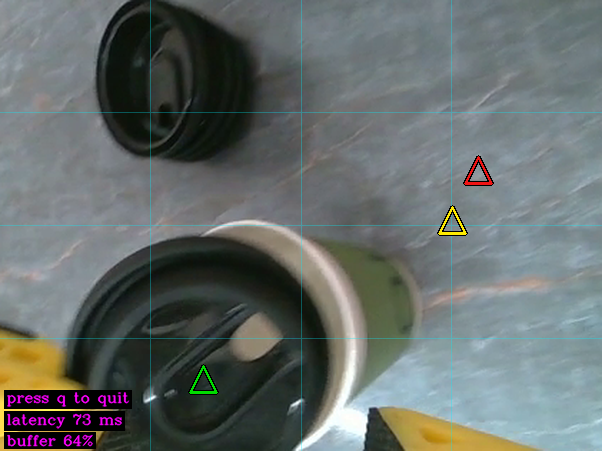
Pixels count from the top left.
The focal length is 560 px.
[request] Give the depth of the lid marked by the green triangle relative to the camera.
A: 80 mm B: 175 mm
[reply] B
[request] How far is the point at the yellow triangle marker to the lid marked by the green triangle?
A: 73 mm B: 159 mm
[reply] B
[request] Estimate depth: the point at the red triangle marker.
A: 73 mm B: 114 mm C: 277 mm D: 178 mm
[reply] C
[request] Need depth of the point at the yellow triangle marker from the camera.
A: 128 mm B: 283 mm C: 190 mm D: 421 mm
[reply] B
